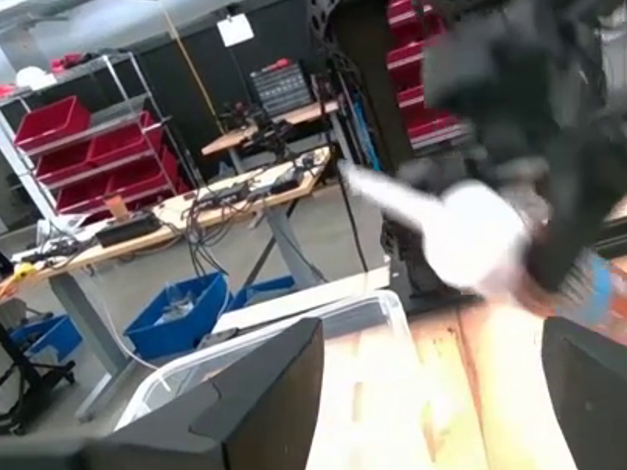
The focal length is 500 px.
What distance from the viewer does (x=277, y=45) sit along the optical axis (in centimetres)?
456.5

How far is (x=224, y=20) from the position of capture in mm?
4557

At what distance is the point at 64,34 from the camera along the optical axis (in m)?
4.710

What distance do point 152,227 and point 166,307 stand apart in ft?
3.739

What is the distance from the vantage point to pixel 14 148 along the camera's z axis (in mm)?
4621

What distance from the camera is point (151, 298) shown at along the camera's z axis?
3513 millimetres

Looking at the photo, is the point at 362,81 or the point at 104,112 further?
the point at 104,112

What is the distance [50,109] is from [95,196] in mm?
774

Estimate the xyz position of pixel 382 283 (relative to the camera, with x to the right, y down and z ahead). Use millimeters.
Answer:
(115, 79, 814)

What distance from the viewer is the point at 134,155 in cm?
452.1

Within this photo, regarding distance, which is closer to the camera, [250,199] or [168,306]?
[250,199]

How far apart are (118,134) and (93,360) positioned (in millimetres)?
2101

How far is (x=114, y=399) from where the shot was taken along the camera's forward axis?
2.698 m

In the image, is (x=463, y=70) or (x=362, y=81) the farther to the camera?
(x=362, y=81)

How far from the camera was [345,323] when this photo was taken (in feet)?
2.303

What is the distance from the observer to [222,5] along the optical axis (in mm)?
4556

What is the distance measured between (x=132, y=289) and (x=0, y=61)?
2525 mm

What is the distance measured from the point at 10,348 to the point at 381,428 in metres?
2.856

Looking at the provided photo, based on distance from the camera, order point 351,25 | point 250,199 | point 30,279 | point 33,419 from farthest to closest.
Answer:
1. point 33,419
2. point 30,279
3. point 250,199
4. point 351,25

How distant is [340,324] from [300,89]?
4.082 meters

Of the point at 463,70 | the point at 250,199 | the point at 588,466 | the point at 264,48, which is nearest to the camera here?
the point at 588,466

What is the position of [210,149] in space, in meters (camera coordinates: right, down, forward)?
(-0.859, -0.727, 4.517)

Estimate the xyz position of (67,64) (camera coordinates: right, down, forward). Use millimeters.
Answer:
(-1975, -1388, 4484)
